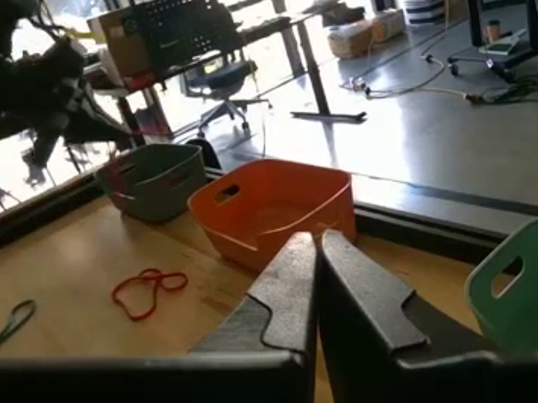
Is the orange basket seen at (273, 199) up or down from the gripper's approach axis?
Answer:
down
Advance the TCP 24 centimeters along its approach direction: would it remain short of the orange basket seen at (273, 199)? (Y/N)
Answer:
Y
